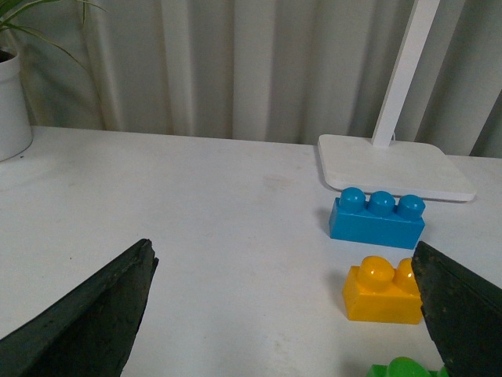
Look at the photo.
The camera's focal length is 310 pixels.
To grab the yellow block, do I steer left or right?
=> right
Would the yellow block remain out ahead of the end effector after it moves 6 cm forward?
=> yes
